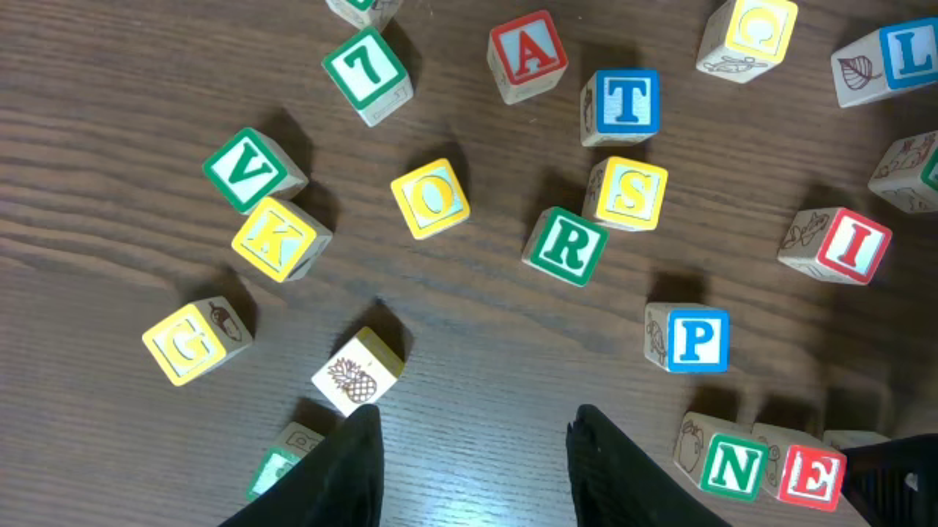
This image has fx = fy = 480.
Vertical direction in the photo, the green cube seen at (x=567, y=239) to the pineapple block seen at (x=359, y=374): down.
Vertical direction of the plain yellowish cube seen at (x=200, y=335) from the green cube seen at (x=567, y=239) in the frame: down
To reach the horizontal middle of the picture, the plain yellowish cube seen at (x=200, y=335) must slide right.
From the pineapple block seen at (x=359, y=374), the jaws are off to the right as seen in the photo.
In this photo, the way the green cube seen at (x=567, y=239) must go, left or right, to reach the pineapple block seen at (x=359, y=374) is left.
